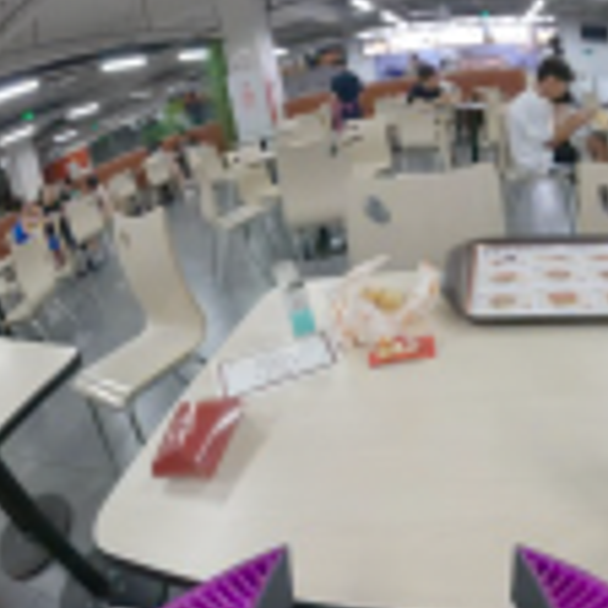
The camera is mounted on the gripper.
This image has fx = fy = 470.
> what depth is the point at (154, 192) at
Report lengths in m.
Maybe 6.627 m.
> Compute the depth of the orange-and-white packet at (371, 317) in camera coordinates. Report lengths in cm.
Looks like 57.7 cm.
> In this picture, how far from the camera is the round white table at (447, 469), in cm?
Roughly 37.9 cm.
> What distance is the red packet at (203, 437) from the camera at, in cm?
About 44.9 cm from the camera.
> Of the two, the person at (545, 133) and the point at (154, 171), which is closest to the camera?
Looks like the person at (545, 133).
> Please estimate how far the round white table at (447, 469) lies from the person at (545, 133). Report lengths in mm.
I'd say 2378 mm.
